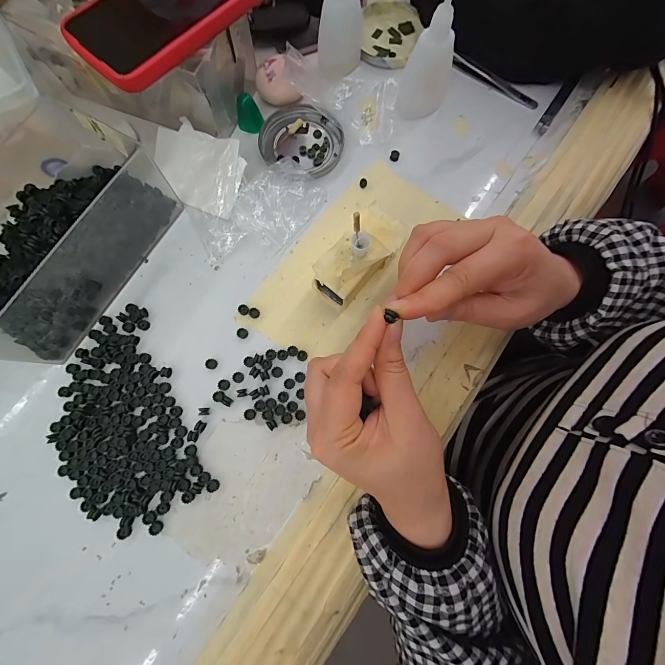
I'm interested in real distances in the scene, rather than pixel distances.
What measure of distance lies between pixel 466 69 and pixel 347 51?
12.4 centimetres

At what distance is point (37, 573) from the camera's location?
22.8 centimetres

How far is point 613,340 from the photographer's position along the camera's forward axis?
23.3 cm

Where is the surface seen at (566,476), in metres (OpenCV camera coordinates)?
(0.139, 0.086, 0.187)

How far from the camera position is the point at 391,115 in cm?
30.5

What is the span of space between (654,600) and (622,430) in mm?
79

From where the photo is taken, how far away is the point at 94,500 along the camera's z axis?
234mm

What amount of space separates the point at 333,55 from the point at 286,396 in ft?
1.106

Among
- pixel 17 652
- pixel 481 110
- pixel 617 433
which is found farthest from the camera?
pixel 481 110

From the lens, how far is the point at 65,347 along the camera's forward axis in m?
0.262

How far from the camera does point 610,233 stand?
223mm

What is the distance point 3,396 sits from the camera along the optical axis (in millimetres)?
252

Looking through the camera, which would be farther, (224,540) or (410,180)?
(410,180)

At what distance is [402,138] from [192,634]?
439 millimetres

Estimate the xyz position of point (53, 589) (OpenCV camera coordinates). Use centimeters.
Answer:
(-20.0, 18.4, 22.5)

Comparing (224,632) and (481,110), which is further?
(481,110)

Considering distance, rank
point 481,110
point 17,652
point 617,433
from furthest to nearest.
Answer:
point 481,110, point 17,652, point 617,433

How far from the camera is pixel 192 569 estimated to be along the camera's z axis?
0.229 metres

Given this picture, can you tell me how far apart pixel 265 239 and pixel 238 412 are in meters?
0.149

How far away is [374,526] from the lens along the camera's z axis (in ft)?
0.680

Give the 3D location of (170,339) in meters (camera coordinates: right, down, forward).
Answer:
(-0.137, 0.006, 0.265)

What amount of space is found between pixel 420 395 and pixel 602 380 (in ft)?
0.396
